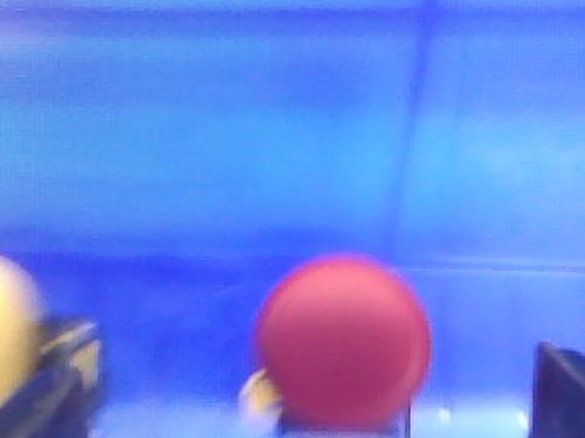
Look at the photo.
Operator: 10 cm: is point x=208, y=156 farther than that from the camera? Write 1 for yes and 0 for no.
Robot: 1
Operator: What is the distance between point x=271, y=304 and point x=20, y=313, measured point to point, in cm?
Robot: About 5.4 cm.
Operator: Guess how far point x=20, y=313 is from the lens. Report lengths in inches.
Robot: About 7.4 in.
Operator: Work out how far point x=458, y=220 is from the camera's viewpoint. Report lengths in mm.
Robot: About 226 mm.
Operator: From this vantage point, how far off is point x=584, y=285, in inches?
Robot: About 10.1 in.
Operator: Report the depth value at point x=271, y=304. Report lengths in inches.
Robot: About 7.4 in.
